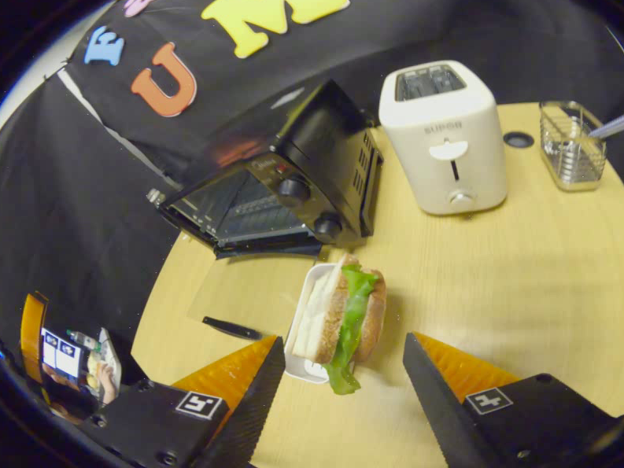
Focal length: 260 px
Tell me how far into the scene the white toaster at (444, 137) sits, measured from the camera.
I'd say 213 millimeters.
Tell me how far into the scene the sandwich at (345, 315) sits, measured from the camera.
I'd say 176 millimeters.
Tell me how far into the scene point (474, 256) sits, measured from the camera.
I'd say 254 millimeters.
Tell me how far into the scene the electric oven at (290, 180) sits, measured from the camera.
I'd say 251 millimeters.
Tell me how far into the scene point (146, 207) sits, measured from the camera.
I'd say 939 millimeters.
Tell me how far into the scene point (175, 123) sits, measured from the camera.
I'd say 774 millimeters.
